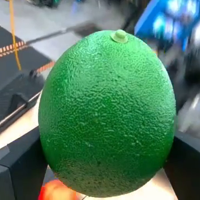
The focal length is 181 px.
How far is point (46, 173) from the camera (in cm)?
53.3
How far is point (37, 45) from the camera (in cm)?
281.5
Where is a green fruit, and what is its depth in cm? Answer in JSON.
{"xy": [108, 113], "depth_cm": 6.9}
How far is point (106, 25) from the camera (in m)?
4.665
